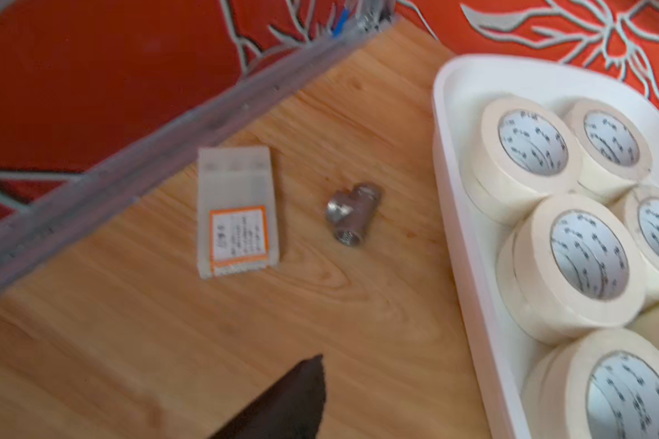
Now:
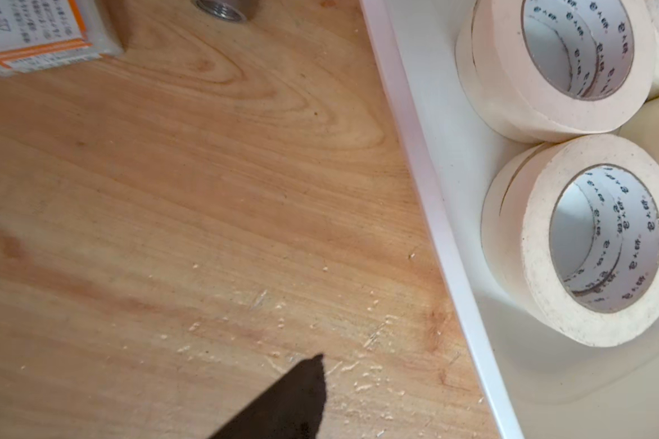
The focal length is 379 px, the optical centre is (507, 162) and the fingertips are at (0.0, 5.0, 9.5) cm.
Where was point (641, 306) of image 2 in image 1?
out of view
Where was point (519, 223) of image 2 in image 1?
[561, 400]
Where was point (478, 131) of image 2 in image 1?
[514, 333]
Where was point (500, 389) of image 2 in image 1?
out of view
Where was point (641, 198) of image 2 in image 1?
[655, 386]
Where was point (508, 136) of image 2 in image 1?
[538, 337]
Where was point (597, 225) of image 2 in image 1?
[622, 428]
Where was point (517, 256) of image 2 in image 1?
[561, 433]
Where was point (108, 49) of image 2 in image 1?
[273, 262]
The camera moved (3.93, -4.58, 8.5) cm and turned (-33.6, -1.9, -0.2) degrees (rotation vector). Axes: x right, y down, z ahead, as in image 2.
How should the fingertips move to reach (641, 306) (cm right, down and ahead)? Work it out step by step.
Same point in image 1: out of view, so can't triangulate
Depth by eye ~ 20.9 cm
Right of the camera ~ 7.4 cm
Down from the camera ~ 7.4 cm
Offset = (right, down, depth) - fingertips = (7.4, 7.4, 20.9) - (0.0, 5.0, 9.5) = (7.4, 2.4, 11.4) cm
Between the fingers? no
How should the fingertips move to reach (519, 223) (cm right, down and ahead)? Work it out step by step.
Same point in image 1: (561, 400)
Lens distortion: small, but non-square pixels can throw off triangulation
Depth by eye ~ 20.0 cm
Right of the camera ~ 0.7 cm
Down from the camera ~ 3.0 cm
Offset = (right, down, depth) - fingertips = (0.7, 3.0, 20.0) - (0.0, 5.0, 9.5) = (0.7, -2.0, 10.5) cm
Between the fingers? no
